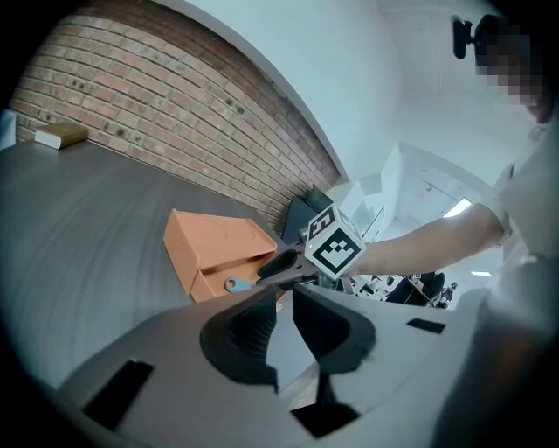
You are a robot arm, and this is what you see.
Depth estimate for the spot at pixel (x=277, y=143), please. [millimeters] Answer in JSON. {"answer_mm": 725}
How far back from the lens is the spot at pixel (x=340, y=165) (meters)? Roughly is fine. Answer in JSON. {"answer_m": 1.00}
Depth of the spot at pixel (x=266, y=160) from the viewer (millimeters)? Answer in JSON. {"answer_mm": 751}
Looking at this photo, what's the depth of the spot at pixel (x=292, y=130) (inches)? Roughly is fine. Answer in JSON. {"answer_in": 29}
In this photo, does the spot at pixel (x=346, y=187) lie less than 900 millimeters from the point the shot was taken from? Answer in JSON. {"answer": false}
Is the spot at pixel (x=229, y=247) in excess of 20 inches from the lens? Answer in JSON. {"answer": false}
